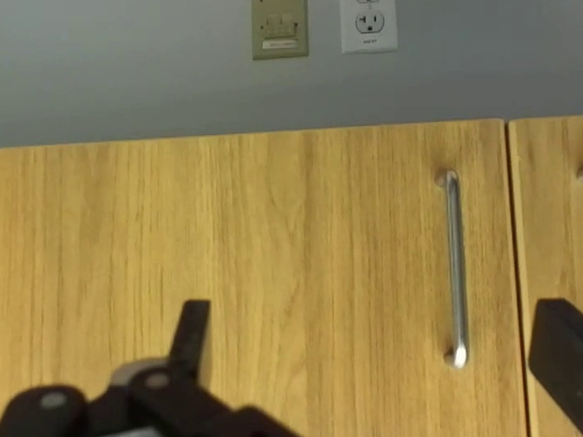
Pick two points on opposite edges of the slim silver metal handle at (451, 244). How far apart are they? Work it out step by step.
True size ≈ 15.3 cm
Edges: (447, 170), (458, 368)
Size in pixels = sqrt((458 - 447)^2 + (368 - 170)^2) = 198 px
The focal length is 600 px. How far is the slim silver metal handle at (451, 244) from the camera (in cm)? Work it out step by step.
Distance = focal length * true size / size in pixels = 600 * 15.3 / 198 = 46.4 cm
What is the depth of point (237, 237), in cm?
50.5
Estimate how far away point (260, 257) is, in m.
0.499
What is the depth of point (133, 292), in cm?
51.3
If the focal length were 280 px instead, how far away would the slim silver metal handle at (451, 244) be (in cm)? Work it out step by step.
Distance = focal length * true size / size in pixels = 280 * 15.3 / 198 = 21.6 cm
